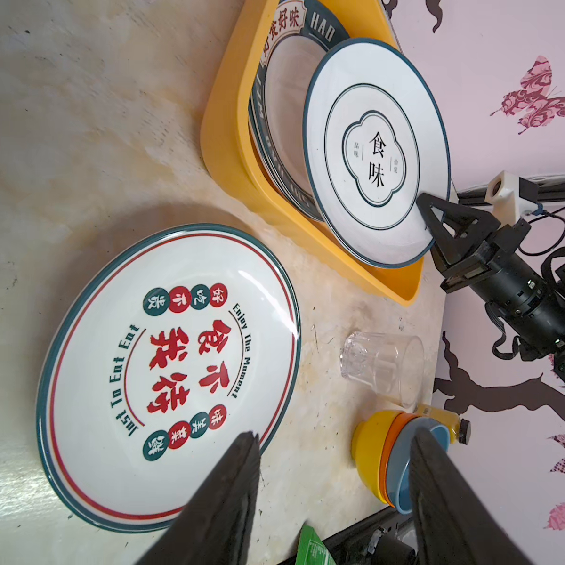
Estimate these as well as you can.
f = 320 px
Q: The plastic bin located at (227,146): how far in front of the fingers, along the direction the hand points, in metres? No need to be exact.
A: 0.16 m
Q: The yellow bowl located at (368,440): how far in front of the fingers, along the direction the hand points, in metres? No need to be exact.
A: 0.23 m
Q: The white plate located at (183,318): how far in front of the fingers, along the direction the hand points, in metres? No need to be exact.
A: 0.13 m
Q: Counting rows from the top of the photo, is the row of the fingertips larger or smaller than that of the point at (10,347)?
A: Larger
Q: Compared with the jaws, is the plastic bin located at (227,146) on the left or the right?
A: Left
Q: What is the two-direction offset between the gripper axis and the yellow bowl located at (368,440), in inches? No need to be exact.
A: 2 in to the right and 12 in down
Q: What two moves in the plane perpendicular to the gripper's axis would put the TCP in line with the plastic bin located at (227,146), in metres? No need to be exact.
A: 0.06 m to the left and 0.06 m up
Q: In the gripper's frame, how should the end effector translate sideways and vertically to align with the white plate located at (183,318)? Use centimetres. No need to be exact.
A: 11 cm to the left and 5 cm down
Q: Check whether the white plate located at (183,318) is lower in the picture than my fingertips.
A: No
